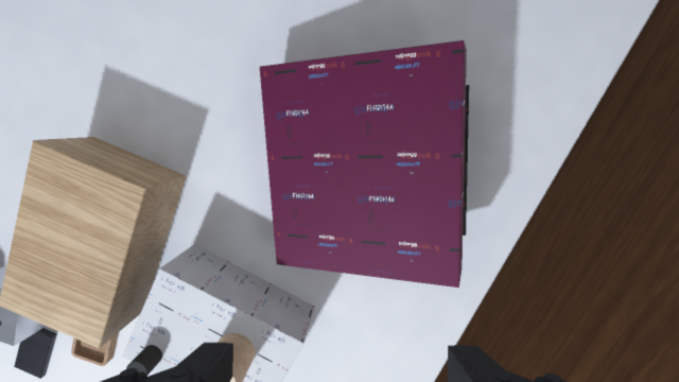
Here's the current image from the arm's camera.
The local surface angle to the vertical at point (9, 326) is 90 deg.
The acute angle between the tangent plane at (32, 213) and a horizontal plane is 0 deg.
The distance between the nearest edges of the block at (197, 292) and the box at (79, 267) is 2 cm.
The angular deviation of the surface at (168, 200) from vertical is 0 deg.
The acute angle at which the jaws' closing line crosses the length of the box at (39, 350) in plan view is 67 deg.
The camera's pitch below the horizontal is 78 deg.
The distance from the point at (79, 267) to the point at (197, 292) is 11 cm.
